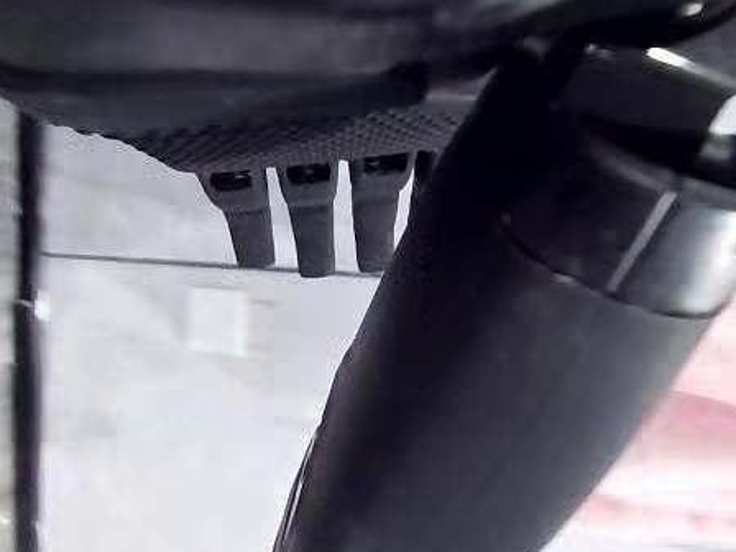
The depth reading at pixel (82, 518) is 74 cm.
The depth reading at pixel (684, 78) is 5 cm.
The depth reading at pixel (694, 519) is 35 cm.
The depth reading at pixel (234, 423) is 62 cm.
